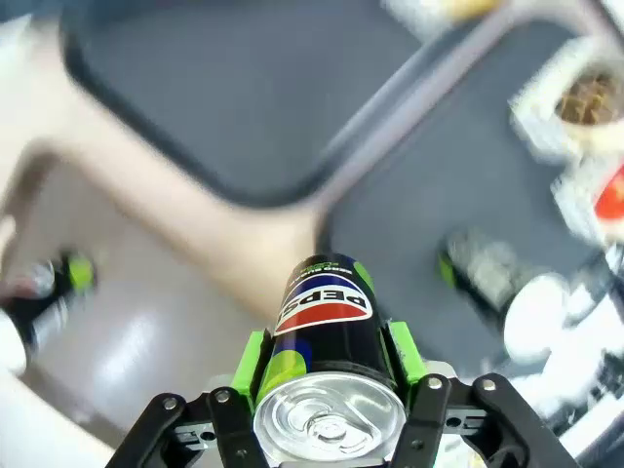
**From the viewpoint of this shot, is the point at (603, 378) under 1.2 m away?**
yes

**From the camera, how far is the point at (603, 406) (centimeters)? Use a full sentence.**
The point at (603, 406) has a depth from the camera of 63.8 cm.

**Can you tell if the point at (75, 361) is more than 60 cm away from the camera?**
no

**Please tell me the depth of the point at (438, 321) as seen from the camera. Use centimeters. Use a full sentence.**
The distance between the lens and the point at (438, 321) is 31.3 cm.

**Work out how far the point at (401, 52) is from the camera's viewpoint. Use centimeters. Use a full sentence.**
From the lens, the point at (401, 52) is about 22.8 cm away.

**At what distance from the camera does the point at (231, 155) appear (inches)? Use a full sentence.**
The range from the camera to the point at (231, 155) is 9.7 in.

